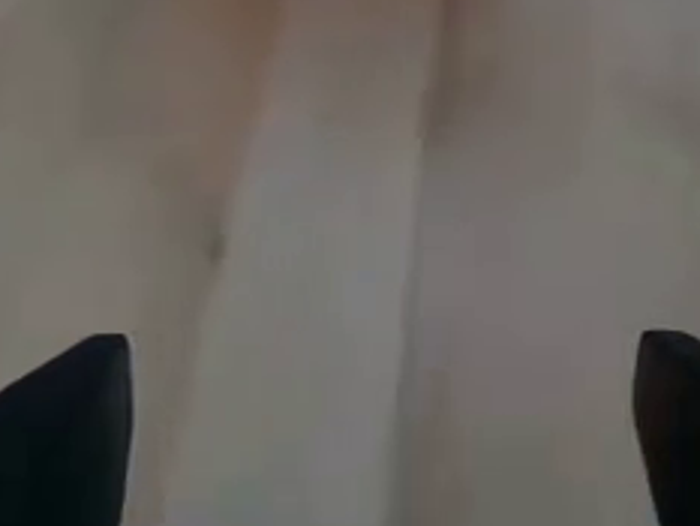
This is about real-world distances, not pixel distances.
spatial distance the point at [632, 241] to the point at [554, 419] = 5.3 cm.
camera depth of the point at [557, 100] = 27.2 cm.
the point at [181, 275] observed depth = 24.3 cm.
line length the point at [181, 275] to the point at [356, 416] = 5.7 cm.
